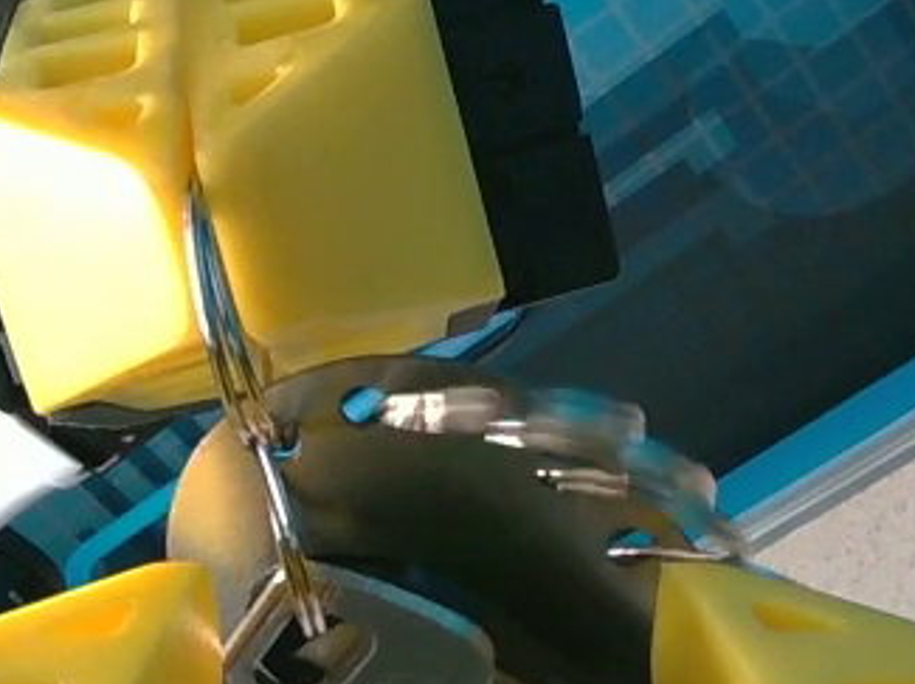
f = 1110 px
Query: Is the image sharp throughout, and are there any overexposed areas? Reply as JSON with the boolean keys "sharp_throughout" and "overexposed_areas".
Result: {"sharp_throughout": false, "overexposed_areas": true}
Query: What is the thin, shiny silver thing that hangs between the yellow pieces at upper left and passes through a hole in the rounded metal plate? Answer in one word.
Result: Ring
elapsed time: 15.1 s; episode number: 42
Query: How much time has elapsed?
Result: 15.1 seconds
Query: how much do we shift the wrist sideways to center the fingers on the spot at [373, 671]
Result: 5 mm to the left
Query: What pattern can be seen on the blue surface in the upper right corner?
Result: It has a grid of thin, pale lines forming squares.
